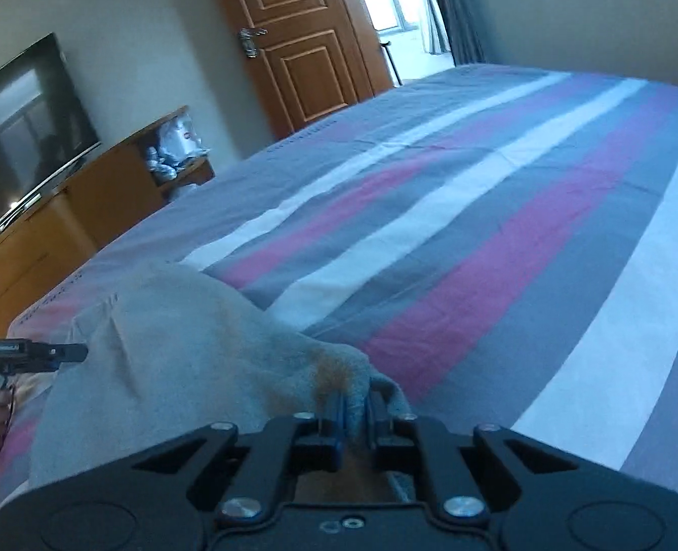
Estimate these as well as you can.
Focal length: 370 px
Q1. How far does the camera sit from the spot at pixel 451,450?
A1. 75 millimetres

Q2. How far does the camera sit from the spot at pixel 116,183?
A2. 1378 millimetres

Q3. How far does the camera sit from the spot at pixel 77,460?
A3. 186 millimetres

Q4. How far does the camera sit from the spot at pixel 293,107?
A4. 1989 millimetres

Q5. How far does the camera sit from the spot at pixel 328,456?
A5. 90 millimetres

